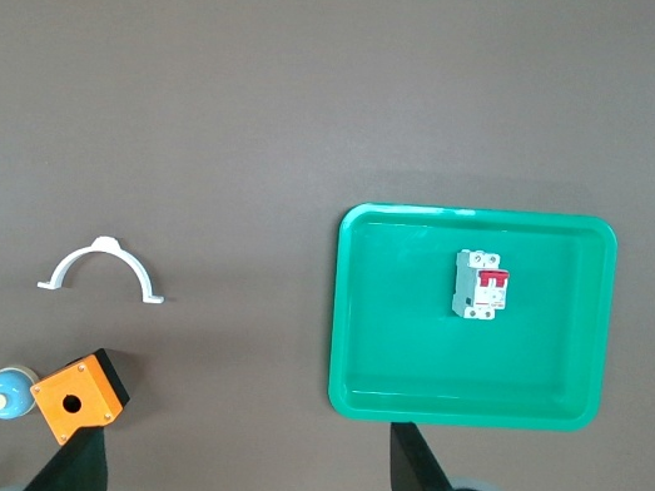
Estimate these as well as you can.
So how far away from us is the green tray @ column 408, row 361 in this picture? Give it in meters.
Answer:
0.613 m or so.
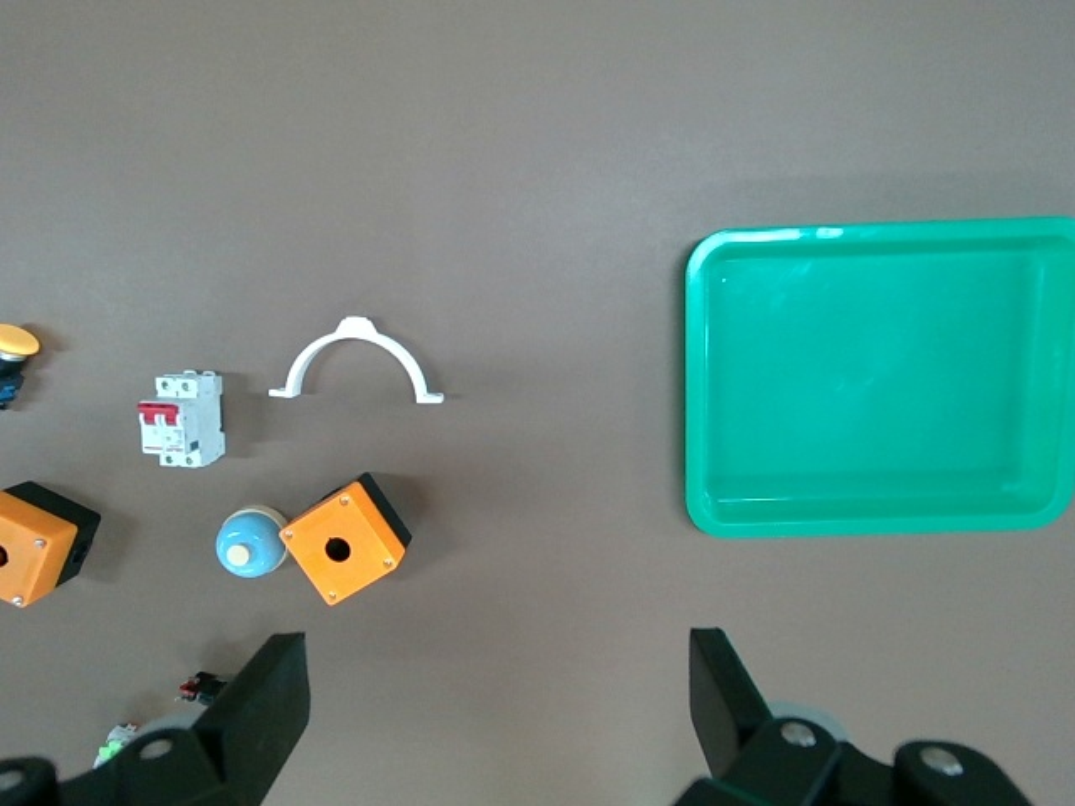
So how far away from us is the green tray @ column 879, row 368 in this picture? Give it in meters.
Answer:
0.567 m or so.
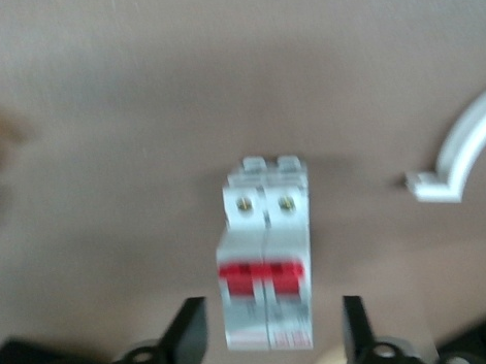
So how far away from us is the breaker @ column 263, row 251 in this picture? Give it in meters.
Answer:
0.156 m or so.
